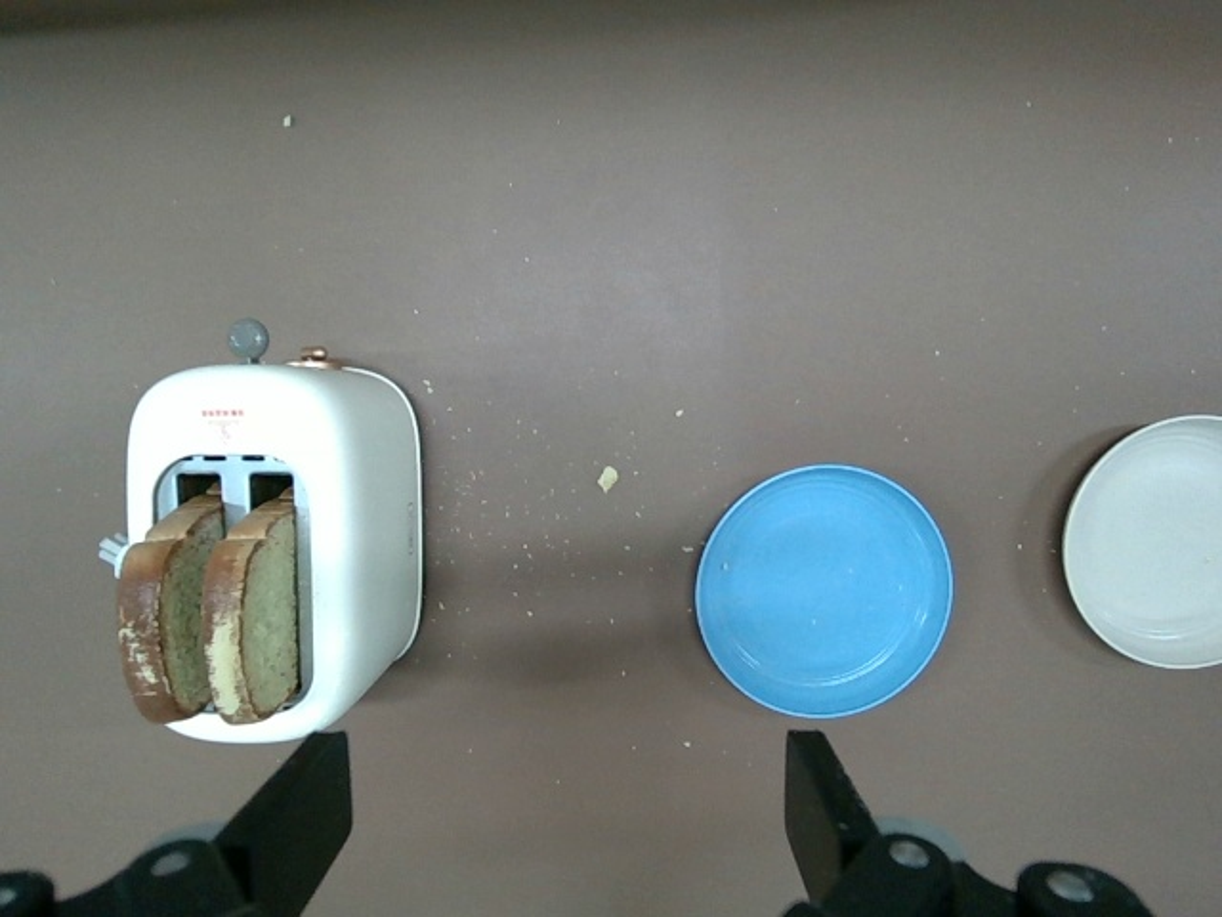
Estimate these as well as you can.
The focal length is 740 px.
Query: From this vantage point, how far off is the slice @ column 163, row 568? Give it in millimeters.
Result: 357 mm
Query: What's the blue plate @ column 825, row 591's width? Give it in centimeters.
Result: 19.6 cm
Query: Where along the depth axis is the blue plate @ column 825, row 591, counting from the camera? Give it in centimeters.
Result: 58.3 cm
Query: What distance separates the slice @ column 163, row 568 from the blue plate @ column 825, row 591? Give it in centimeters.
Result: 44.9 cm
